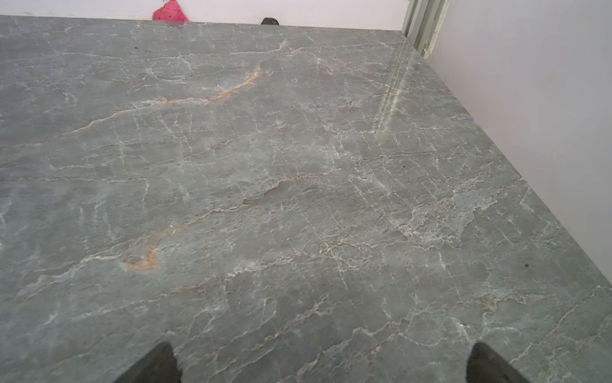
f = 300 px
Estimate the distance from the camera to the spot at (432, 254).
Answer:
20 cm
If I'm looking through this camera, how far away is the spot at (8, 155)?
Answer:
22 cm
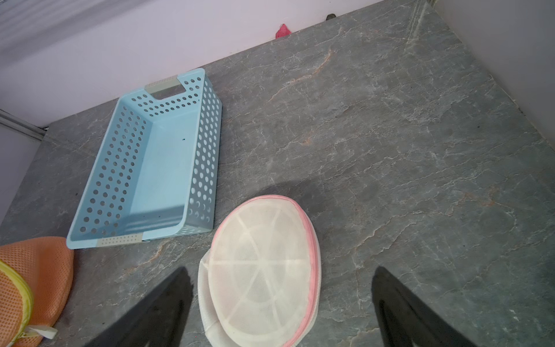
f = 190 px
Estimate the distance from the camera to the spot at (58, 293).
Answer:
34 cm
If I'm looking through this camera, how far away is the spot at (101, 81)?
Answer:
52 cm
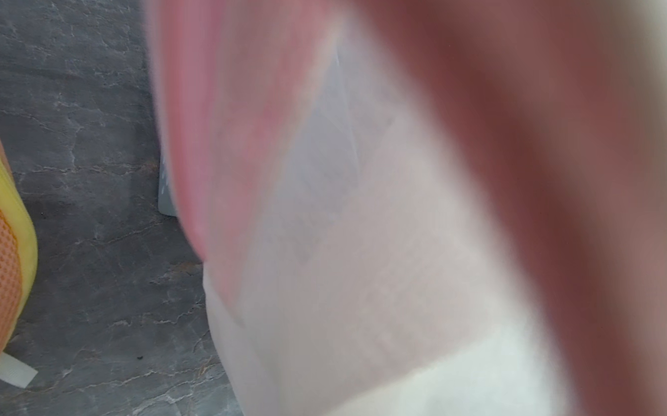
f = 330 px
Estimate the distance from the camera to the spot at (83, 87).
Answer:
31 cm
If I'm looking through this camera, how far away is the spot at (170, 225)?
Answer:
32 cm
